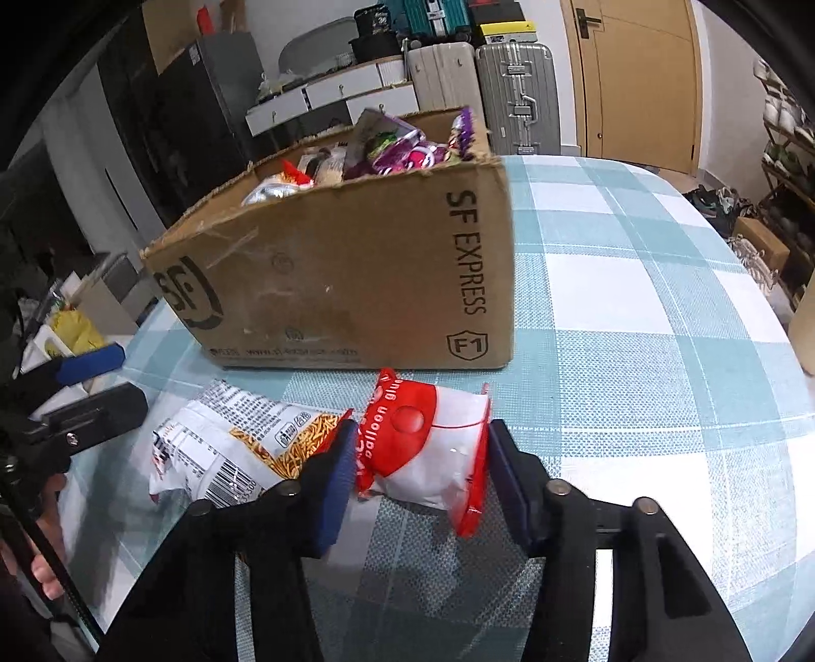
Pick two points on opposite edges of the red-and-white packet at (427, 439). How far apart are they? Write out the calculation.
Real span ≈ 4.8 cm
Edges: (411, 502), (442, 386)
Span in pixels = √((442 − 411)² + (502 − 386)²) = 120 px
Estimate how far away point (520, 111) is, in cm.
113.1
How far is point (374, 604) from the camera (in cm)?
9.6
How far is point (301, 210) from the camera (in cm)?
10.6
